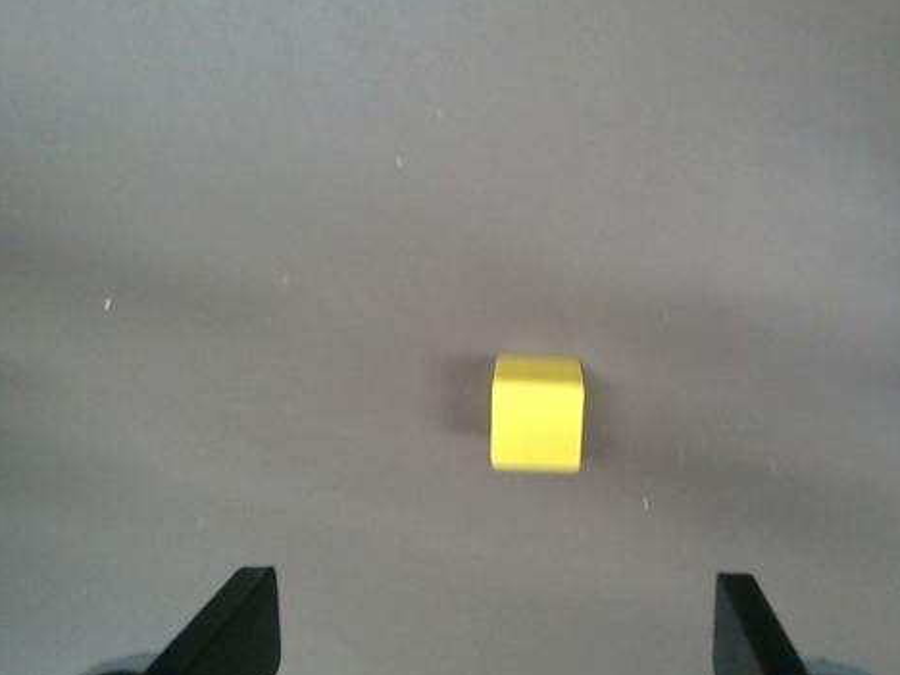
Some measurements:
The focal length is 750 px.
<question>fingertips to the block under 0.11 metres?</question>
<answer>No</answer>
